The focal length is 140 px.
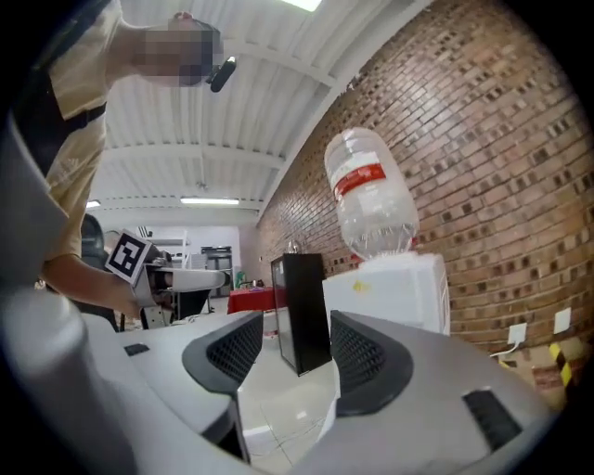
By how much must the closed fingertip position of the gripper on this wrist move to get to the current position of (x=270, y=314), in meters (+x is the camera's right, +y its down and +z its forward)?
(-0.297, 0.753, 1.297)

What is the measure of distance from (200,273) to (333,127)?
5.280ft

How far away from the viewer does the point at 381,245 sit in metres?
0.334

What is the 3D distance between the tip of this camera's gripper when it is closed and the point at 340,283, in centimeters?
28.0

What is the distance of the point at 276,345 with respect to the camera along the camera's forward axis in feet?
4.709

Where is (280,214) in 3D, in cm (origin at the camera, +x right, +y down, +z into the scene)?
(-30.8, -43.5, 238.2)

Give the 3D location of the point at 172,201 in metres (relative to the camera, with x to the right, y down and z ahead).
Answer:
(-3.127, -0.946, 2.708)

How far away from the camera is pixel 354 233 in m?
0.389

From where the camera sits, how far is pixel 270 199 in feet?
9.528

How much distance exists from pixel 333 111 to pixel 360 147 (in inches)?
51.87

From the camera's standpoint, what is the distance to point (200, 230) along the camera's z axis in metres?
4.524

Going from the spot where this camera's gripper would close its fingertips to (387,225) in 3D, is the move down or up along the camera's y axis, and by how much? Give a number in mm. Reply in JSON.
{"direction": "up", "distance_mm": 88}

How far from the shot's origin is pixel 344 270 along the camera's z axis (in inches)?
44.52

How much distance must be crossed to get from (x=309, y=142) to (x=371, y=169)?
1.602 meters

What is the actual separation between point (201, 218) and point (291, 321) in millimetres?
3619

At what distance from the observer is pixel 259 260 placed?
3826mm

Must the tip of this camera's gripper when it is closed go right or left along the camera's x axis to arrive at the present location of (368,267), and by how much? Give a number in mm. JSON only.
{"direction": "right", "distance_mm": 176}

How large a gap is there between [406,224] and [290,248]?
1.247 m

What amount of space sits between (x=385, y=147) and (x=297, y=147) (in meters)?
1.826

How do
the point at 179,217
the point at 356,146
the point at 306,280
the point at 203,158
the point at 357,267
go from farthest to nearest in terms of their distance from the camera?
the point at 179,217
the point at 203,158
the point at 306,280
the point at 357,267
the point at 356,146

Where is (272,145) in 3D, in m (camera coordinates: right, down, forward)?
(-0.442, -1.603, 2.084)

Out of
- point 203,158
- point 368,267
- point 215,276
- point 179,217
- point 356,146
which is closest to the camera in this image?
point 215,276

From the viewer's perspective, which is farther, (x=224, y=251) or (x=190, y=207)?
(x=224, y=251)

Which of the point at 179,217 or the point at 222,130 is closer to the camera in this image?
the point at 222,130

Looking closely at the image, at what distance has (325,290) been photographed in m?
0.404

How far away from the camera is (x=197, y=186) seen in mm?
2616

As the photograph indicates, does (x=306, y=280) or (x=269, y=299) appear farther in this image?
(x=269, y=299)
